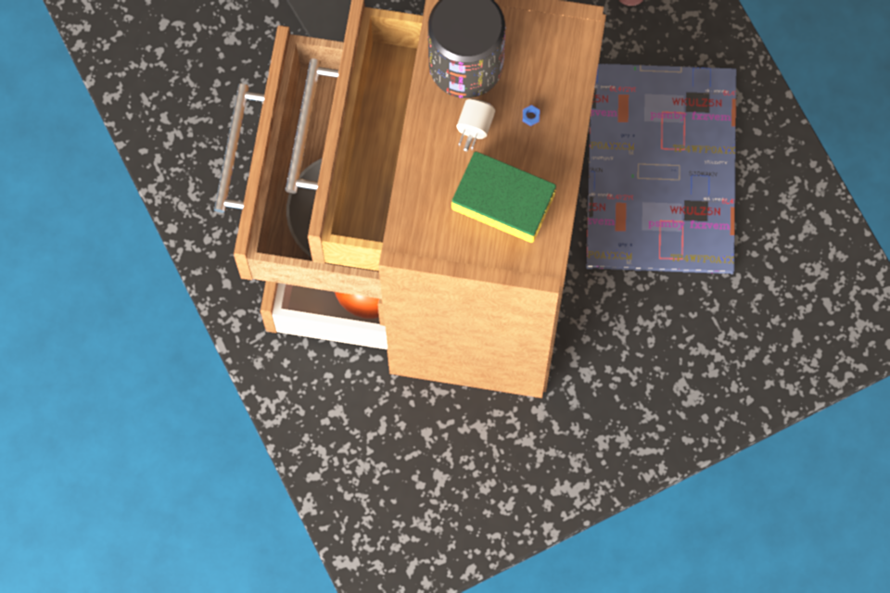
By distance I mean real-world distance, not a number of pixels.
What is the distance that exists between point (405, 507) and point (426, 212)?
50.8 centimetres

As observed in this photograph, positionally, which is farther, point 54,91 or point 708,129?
point 54,91

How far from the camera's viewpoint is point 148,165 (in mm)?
2919

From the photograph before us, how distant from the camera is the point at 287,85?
8.564ft

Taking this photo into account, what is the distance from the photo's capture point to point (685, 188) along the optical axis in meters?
2.900

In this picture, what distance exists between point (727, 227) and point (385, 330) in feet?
1.406

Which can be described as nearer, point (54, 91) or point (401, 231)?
point (401, 231)

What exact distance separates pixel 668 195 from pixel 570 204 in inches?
19.49

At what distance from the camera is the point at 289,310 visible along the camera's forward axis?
2778 millimetres

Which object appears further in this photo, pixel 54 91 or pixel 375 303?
pixel 54 91

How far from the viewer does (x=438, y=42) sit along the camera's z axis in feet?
7.709

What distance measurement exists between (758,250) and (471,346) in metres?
0.421

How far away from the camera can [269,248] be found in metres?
2.641

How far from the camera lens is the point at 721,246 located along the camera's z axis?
2.881 m

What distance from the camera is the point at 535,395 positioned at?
2838 millimetres

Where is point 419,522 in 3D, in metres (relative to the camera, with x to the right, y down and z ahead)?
(-0.029, 0.256, 2.809)

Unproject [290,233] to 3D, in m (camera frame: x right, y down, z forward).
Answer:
(-0.165, -0.067, 2.645)
